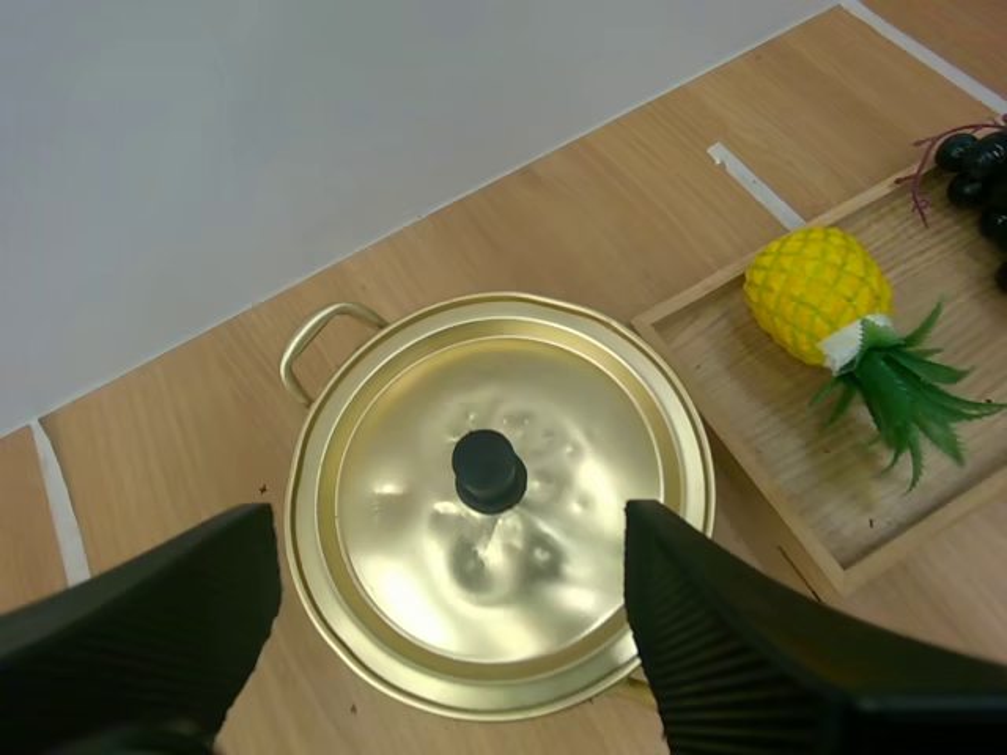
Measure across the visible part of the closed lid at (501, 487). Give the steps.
Actual size ≈ 16.9 cm
Edge pixels: (387, 694), (598, 313)
Size in the image = √((598 - 387)² + (694 - 313)²) = 436 px
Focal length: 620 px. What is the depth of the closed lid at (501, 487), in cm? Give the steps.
Depth = focal length · actual size / size in the image = 620 · 16.9 / 436 = 24.0 cm
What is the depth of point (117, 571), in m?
0.085
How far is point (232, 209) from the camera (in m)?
0.321
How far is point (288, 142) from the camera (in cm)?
30.8
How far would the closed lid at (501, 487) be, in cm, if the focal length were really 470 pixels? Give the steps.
Depth = focal length · actual size / size in the image = 470 · 16.9 / 436 = 18.2 cm
